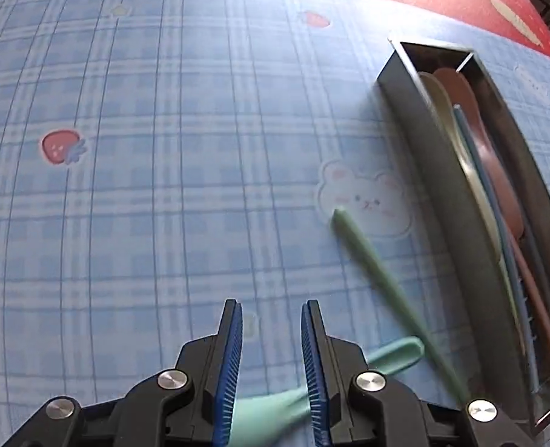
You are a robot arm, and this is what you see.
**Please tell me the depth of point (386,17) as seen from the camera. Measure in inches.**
About 12.2 in.

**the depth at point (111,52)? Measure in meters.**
Around 0.223 m.

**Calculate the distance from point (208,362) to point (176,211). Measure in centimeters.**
Close to 12.0 cm.

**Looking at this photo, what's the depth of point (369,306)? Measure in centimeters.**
It's 20.2 cm away.

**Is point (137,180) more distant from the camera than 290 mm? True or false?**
False.

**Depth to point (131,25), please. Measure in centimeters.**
Maybe 23.5 cm.

